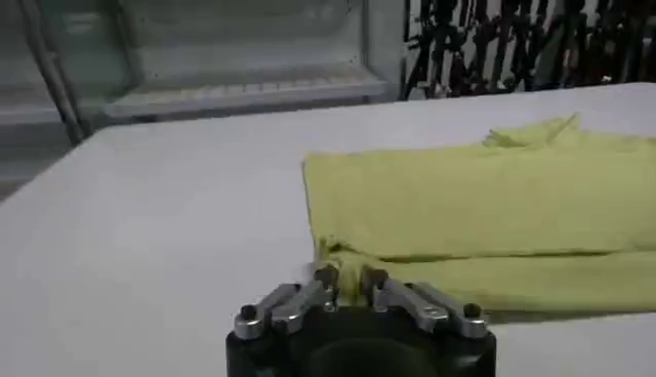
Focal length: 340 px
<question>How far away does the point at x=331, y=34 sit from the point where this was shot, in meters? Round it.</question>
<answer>Roughly 1.37 meters.</answer>
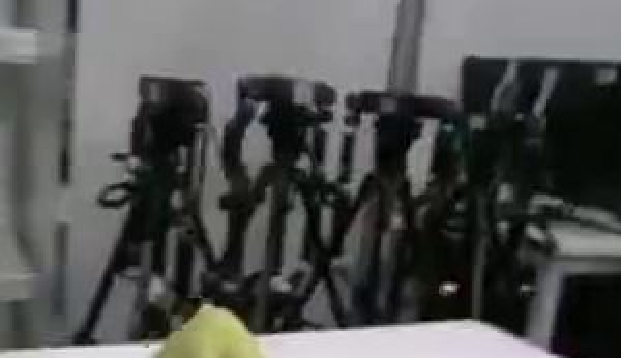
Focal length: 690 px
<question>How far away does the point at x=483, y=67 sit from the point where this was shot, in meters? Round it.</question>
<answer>Roughly 2.09 meters.</answer>
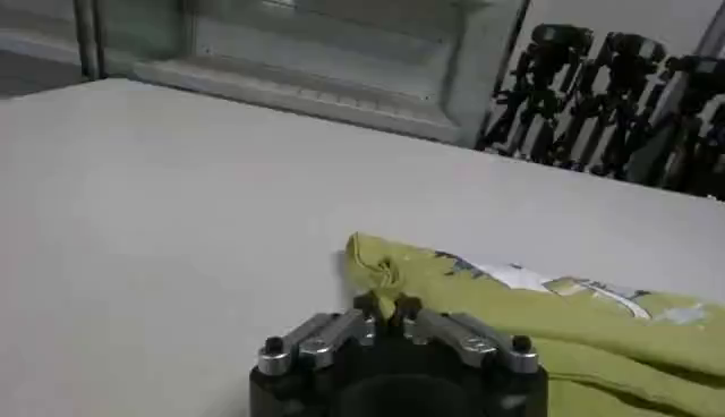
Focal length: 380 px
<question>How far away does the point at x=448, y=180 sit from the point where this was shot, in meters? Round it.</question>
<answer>Roughly 0.47 meters.</answer>
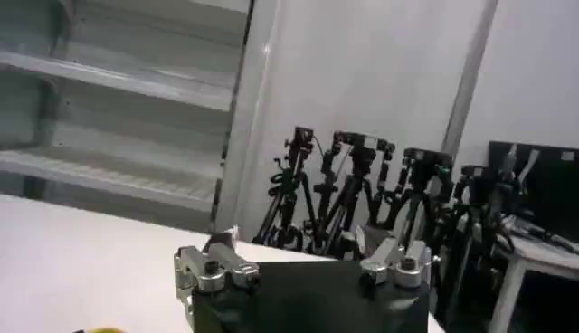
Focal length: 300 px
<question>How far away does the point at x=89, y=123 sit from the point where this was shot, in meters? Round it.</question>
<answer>Roughly 1.40 meters.</answer>
